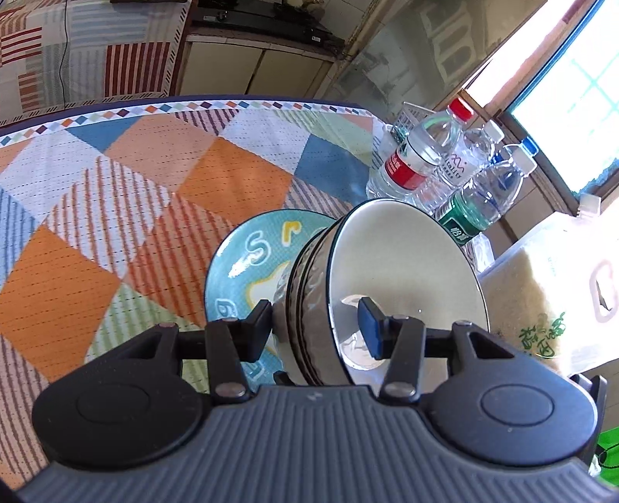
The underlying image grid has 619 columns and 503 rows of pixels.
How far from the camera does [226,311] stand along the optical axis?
225 millimetres

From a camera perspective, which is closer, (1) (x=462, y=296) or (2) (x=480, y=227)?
(1) (x=462, y=296)

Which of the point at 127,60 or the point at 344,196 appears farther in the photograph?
the point at 127,60

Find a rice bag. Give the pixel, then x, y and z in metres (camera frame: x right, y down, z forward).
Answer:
(549, 293), at (0.303, 0.071, 0.272)

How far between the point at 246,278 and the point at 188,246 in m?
0.076

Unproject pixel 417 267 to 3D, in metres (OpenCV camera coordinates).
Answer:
(0.066, 0.018, 0.172)

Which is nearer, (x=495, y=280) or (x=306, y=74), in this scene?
(x=495, y=280)

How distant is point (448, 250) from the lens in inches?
6.30

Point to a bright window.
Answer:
[572,101]

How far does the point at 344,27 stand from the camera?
3.758 feet

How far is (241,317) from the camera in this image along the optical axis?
0.237m

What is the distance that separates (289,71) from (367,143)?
36.31 inches

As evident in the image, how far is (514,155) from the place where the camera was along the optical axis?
26.9 cm

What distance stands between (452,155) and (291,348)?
365mm

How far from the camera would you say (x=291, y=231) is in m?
0.299

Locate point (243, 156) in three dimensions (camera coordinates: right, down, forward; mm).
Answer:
(-95, -113, 378)

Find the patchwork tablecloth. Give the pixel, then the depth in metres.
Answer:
(115, 216), 0.255 metres

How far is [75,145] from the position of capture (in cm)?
26.6

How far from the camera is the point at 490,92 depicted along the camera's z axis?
0.768 m

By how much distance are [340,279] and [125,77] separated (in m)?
1.161
